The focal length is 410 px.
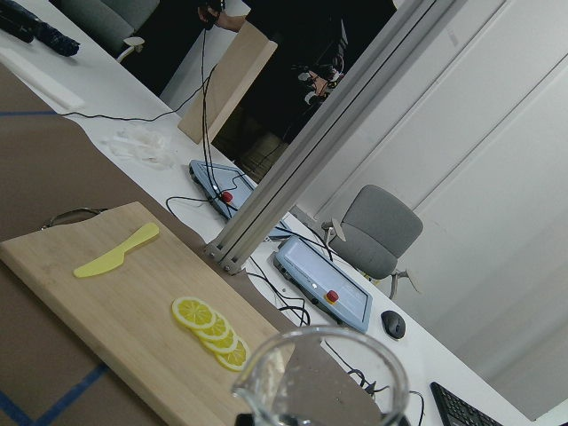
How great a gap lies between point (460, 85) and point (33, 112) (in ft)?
7.093

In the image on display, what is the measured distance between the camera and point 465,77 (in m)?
2.241

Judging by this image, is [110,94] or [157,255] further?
[110,94]

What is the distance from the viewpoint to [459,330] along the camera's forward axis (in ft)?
8.604

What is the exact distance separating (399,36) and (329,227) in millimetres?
1572

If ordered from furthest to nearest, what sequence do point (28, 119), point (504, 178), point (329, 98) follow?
point (504, 178) > point (28, 119) > point (329, 98)

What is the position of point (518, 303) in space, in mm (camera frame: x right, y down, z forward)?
(1412, 553, 2476)

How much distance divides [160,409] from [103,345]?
8.7cm

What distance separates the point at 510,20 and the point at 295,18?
1548mm

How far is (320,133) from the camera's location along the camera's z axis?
1.938 feet

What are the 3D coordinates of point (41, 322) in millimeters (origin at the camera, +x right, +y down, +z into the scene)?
(-246, 112, 413)

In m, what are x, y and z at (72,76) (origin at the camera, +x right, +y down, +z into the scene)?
(-0.583, -0.370, 1.122)

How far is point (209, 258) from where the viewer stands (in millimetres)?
668

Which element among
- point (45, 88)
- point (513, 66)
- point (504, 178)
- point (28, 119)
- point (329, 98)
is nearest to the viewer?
point (329, 98)

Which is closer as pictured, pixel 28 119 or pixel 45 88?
pixel 28 119

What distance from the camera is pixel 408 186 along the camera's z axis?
247.6 cm

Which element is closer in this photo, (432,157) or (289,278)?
(289,278)

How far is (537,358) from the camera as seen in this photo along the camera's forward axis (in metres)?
2.182

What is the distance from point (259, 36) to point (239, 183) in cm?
43.3

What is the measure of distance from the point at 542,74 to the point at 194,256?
2.266 meters

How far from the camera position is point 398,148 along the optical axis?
95.72 inches

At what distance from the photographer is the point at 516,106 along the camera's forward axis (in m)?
2.217

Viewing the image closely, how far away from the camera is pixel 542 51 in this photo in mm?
2118
